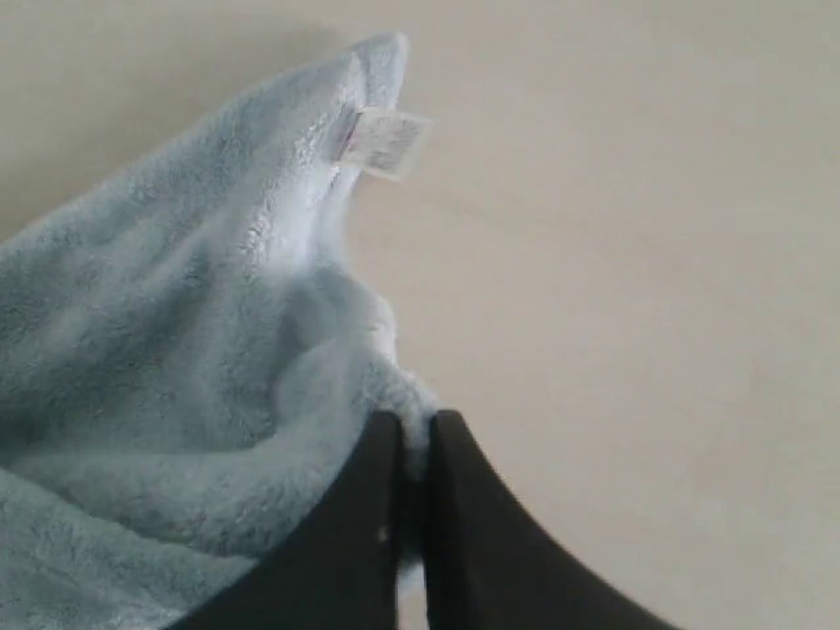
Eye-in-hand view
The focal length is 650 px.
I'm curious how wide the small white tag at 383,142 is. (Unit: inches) 1.4
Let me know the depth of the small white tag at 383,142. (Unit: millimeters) 333
